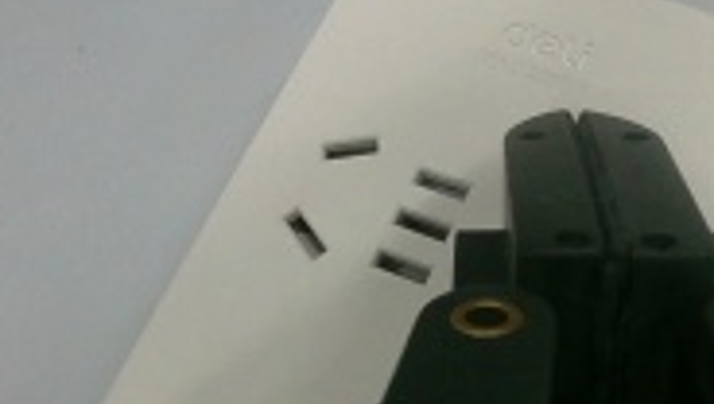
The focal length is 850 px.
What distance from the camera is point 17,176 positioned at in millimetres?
179

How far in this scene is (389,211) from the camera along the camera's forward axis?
12.2 centimetres

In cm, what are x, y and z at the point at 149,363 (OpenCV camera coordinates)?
(-2.7, 2.2, 12.1)

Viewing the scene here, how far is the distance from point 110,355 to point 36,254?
27mm

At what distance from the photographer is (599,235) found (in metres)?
0.081

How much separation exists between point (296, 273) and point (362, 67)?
34 millimetres

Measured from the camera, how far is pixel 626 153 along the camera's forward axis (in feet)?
0.316

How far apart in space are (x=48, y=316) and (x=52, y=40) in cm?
6.2

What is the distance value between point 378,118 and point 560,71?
0.028 metres

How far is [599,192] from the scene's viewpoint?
0.090m

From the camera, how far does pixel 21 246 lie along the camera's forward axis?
0.564 feet

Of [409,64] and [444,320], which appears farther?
[409,64]

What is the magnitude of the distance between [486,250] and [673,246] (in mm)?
23

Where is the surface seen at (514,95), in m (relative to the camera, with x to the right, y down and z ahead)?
(0.024, -0.016, 0.125)

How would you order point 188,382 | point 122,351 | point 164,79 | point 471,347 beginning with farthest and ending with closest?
1. point 164,79
2. point 122,351
3. point 188,382
4. point 471,347

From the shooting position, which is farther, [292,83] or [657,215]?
[292,83]

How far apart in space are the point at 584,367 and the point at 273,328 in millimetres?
51

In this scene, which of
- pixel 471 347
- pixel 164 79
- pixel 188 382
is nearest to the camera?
pixel 471 347

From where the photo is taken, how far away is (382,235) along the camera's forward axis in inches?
4.75

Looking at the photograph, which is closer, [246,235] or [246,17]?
[246,235]

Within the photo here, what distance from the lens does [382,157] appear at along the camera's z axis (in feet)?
0.412

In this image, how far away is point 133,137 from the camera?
17.6cm

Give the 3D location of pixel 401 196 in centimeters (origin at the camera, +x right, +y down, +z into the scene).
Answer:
(0.7, -0.1, 12.2)
